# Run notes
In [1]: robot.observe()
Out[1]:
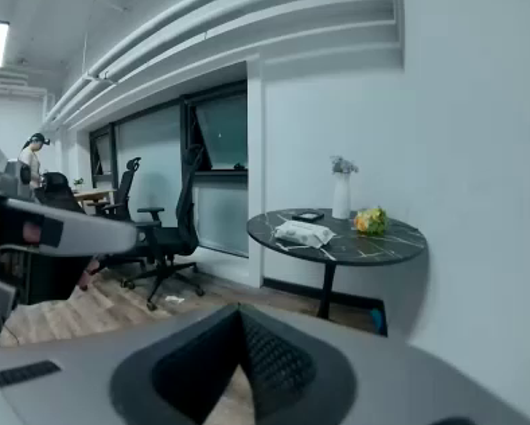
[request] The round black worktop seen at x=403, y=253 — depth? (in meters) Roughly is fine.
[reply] 0.6 meters
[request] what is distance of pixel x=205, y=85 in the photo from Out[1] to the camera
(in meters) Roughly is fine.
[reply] 1.7 meters
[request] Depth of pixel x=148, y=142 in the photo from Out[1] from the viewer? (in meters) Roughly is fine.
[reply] 2.4 meters
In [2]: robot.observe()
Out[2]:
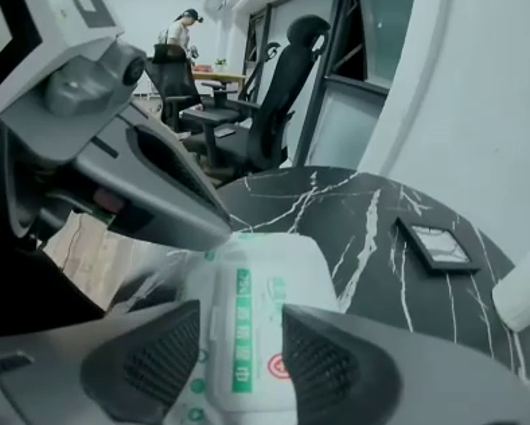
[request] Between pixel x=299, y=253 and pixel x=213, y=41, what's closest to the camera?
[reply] pixel x=299, y=253
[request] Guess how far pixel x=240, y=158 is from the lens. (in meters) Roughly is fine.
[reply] 1.0 meters
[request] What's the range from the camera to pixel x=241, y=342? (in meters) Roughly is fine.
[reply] 0.1 meters
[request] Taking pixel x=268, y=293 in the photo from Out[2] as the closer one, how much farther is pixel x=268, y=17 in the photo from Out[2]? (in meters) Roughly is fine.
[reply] 2.0 meters
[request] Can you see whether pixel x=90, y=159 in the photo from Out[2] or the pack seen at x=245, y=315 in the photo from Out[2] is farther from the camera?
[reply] the pack seen at x=245, y=315 in the photo from Out[2]
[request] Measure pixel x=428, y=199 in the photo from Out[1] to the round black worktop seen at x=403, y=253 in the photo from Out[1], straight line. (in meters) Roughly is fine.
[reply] 0.4 meters
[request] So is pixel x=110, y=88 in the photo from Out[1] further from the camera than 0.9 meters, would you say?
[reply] yes
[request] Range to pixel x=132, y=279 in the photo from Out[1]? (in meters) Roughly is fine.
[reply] 1.5 meters
